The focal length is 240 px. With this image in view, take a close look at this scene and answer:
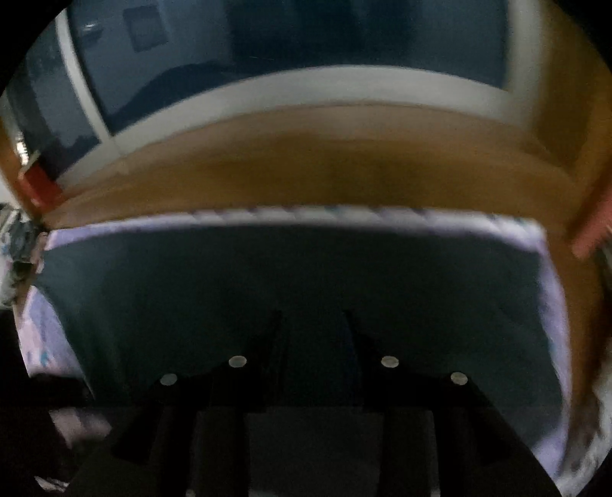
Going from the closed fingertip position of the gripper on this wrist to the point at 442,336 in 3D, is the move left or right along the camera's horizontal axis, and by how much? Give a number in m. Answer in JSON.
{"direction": "right", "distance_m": 0.096}

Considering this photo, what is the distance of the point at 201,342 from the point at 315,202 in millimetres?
167

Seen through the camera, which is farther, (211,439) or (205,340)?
(205,340)

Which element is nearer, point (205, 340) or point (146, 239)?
point (205, 340)

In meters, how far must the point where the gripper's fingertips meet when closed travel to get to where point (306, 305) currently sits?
0.048

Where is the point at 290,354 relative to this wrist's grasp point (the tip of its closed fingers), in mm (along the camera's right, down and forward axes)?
(-13, 34, 27)

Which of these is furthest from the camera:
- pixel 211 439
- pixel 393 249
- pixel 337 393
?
pixel 393 249

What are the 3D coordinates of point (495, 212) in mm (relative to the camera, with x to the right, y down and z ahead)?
(195, -44, 183)

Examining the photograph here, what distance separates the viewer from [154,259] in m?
0.238

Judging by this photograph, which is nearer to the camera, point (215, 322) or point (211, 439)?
point (211, 439)

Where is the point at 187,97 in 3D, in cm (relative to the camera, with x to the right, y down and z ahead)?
(-18.6, -24.6, 26.8)

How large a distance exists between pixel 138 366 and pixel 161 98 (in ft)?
1.263

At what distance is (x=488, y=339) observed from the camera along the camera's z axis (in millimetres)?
127

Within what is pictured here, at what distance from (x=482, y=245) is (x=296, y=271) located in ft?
0.576

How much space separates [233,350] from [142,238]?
221 millimetres

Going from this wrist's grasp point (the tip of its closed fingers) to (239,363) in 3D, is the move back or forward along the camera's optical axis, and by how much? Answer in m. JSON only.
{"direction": "back", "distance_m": 0.055}

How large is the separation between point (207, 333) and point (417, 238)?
0.198 meters

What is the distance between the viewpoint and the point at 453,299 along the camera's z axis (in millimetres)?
154

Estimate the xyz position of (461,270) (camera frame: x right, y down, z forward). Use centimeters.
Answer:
(12.9, 1.3, 16.6)

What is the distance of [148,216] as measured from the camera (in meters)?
0.295

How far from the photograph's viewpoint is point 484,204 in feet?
0.595

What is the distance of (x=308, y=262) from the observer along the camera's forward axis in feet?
0.653

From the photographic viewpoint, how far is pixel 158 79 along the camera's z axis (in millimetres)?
239

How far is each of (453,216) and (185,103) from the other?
1.311 ft

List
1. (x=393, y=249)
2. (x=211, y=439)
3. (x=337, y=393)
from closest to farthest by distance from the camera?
(x=211, y=439) < (x=337, y=393) < (x=393, y=249)

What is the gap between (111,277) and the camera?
0.238 m

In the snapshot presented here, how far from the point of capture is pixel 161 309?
0.641 ft
